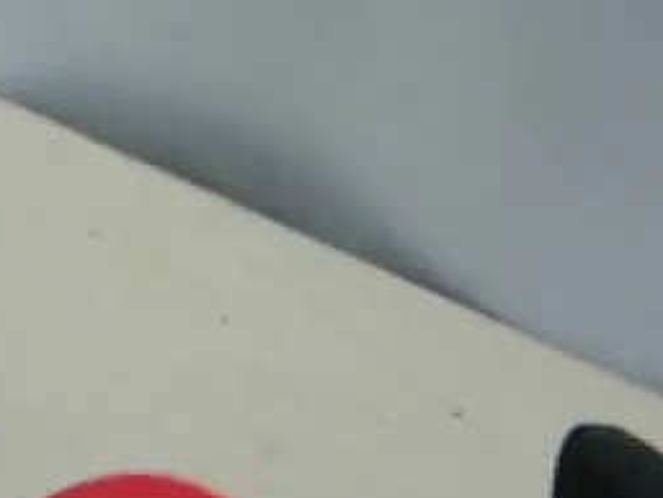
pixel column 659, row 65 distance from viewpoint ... 0.194 metres
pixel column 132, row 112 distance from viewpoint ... 0.276 metres
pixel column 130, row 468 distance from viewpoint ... 0.212 metres
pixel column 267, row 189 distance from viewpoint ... 0.265 metres
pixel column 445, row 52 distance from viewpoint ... 0.216 metres
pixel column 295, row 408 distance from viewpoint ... 0.223 metres
